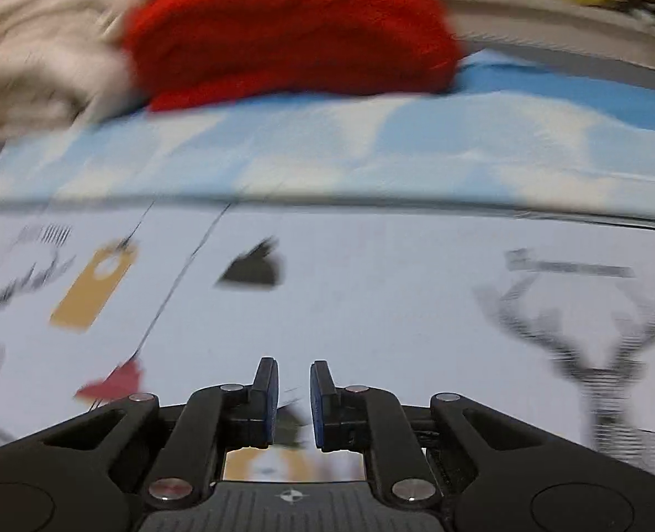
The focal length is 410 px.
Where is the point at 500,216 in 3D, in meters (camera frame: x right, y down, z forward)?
(0.177, -0.051, 0.393)

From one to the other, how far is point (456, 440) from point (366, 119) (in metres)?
0.543

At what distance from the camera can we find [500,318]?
0.302 m

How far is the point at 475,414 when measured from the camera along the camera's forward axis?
8.3 cm

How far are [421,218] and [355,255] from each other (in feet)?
0.273

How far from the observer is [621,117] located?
549mm

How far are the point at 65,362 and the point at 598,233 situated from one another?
20.77 inches

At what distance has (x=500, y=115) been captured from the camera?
1.752 ft

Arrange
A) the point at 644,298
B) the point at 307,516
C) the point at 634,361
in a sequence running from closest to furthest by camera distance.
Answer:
the point at 307,516 < the point at 634,361 < the point at 644,298

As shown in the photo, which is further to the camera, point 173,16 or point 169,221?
point 173,16

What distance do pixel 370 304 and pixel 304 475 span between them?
0.147 meters

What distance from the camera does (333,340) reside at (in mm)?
306

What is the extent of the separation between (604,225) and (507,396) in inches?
9.65

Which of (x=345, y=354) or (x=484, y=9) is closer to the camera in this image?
(x=345, y=354)

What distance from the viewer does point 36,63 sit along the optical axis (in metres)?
0.610

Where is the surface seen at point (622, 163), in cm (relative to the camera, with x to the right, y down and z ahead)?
(40.4, -13.9, 44.4)

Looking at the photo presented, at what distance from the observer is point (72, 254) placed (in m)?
0.421

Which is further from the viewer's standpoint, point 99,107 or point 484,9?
point 484,9

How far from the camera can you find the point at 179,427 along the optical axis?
74 mm

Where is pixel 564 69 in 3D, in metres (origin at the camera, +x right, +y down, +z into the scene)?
(0.535, -0.433, 0.733)

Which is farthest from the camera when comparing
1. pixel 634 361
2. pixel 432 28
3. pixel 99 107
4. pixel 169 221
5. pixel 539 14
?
pixel 539 14

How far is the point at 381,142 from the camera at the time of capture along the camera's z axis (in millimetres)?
516

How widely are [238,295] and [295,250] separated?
71 mm
